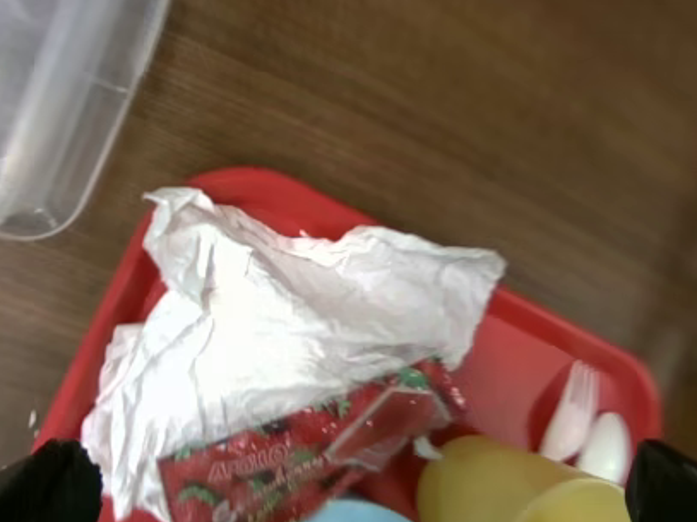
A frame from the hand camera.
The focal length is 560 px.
Along the tool axis, the red tray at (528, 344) sits beyond the tool tip by 18 centimetres.
The side of the gripper that the red tray is on is the right.
To bring the tool in line with the yellow cup, nudge it right.
In the gripper's camera frame, the direction toward the yellow cup is down.
The remaining forward travel before the fingers are even with the yellow cup is 7 centimetres.
